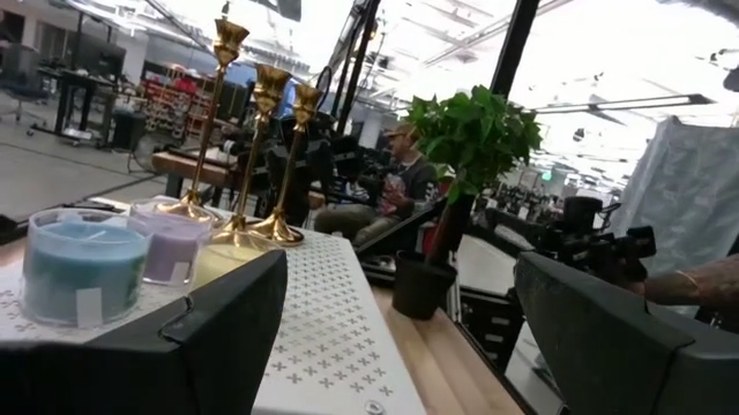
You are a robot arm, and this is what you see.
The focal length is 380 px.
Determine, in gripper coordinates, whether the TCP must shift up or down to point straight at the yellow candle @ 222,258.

down

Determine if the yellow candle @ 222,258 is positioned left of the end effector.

yep

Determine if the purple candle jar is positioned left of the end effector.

yep

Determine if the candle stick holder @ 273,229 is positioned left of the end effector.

yep

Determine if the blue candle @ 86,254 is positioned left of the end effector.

yep

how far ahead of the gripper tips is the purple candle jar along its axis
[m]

0.123 meters

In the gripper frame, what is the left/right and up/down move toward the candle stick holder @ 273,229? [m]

left 0.111 meters, down 0.092 meters

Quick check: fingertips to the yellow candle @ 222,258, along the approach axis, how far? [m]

0.156 meters

